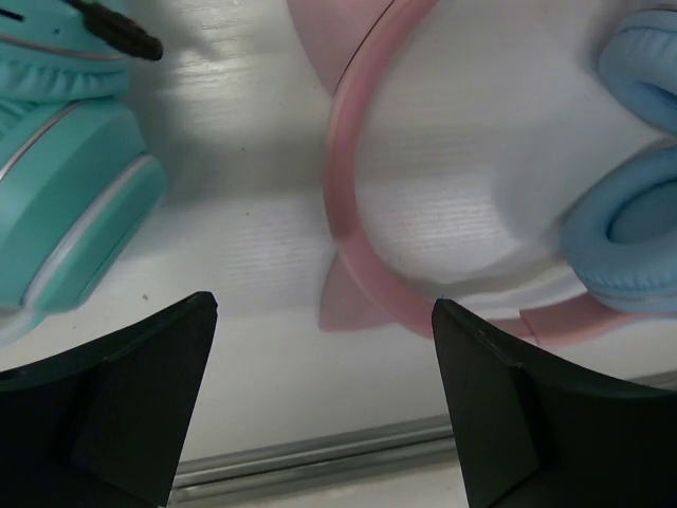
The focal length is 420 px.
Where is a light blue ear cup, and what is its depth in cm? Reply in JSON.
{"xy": [80, 182], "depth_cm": 11.8}
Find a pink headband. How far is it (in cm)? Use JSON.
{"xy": [351, 37], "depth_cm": 17.2}
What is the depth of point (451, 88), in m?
0.186
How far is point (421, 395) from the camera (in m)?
0.266
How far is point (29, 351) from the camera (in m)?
0.212
